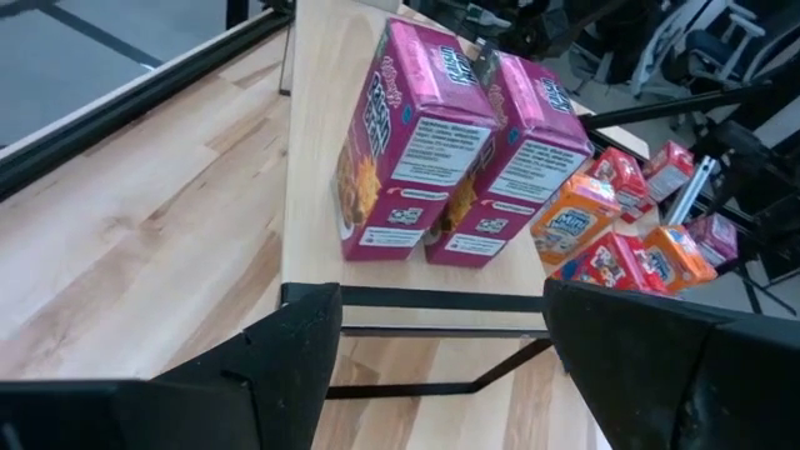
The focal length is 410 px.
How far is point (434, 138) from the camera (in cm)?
18.2
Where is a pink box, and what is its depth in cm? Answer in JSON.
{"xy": [538, 150], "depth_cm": 19.8}
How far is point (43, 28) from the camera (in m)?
1.44
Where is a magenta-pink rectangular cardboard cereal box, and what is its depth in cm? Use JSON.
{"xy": [423, 124], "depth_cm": 17.6}
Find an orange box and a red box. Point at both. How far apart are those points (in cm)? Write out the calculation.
Orange box: at (679, 263), depth ≈ 45.6 cm
Red box: at (615, 169), depth ≈ 53.6 cm
Gap across the image ≈ 12.2 cm
Depth gap = 53.6 - 45.6 = 8.0 cm
Straight-line distance = sqrt(gap across the image^2 + depth gap^2) = sqrt(12.2^2 + 8.0^2) = 14.6 cm
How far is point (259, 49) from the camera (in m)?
0.59
